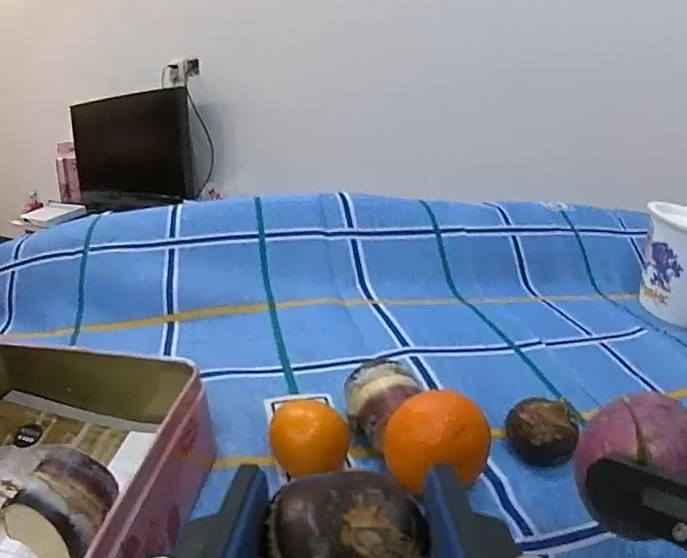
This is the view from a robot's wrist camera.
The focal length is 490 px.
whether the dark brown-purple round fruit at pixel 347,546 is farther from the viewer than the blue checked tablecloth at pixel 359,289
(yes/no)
No.
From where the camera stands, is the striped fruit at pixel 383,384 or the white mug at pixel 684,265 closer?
The striped fruit.
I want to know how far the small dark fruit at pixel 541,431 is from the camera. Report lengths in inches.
About 8 in.
